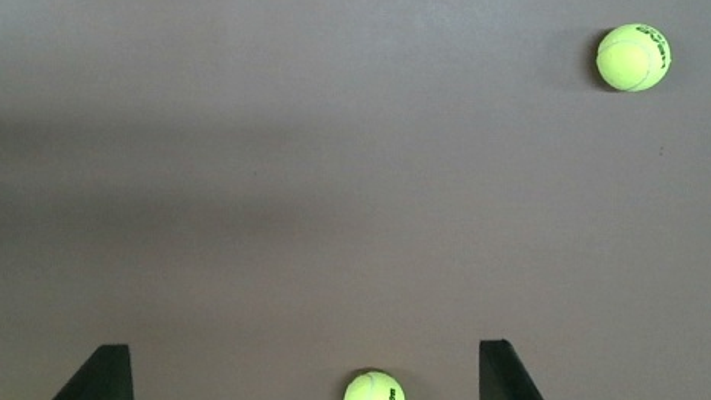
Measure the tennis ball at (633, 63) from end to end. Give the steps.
True size ~ 6.3 cm
Edges: (633, 25), (633, 90)
Apparent size = 90 - 25 = 65 px
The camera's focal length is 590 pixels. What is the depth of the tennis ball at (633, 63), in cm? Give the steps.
Distance = focal length * true size / apparent size = 590 * 6.3 / 65 = 57.2 cm
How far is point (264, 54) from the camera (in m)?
0.612
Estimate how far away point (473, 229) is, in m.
0.638
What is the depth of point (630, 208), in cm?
63.4
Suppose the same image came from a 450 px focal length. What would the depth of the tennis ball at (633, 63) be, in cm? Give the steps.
Distance = focal length * true size / apparent size = 450 * 6.3 / 65 = 43.6 cm
